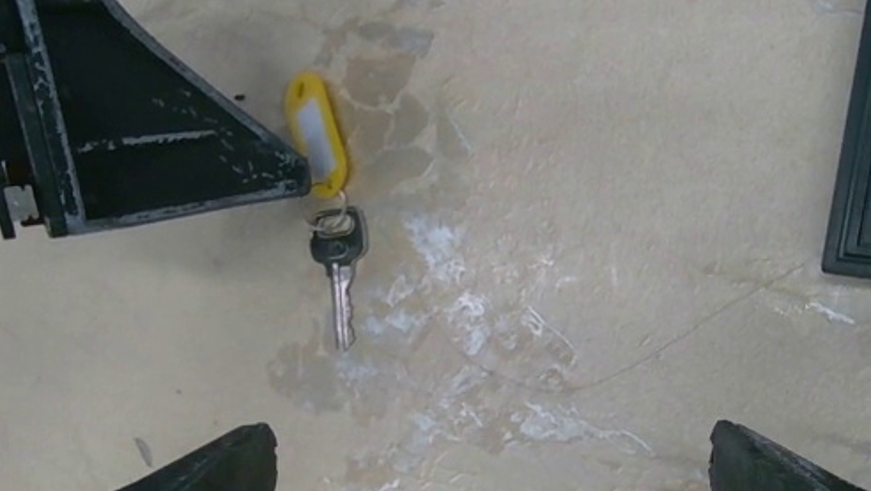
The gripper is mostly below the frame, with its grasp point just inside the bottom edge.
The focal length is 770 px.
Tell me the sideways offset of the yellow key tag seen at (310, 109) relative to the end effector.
left: 6.6cm
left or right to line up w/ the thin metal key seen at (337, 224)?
left
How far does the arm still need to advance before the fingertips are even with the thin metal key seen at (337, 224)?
14.7cm
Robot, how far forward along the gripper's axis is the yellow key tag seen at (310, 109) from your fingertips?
17.9cm
